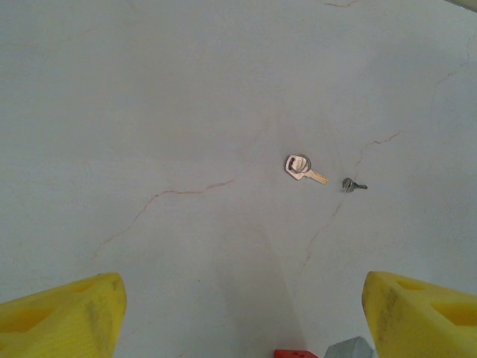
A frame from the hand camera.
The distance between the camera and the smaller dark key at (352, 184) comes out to 31.9 centimetres.
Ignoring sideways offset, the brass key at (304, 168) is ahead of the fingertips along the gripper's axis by 20.4 centimetres.
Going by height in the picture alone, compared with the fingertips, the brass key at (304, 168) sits higher.
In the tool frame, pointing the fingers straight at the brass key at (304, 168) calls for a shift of 6.3 centimetres to the right and 4.8 centimetres down.
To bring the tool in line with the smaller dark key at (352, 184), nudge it right.
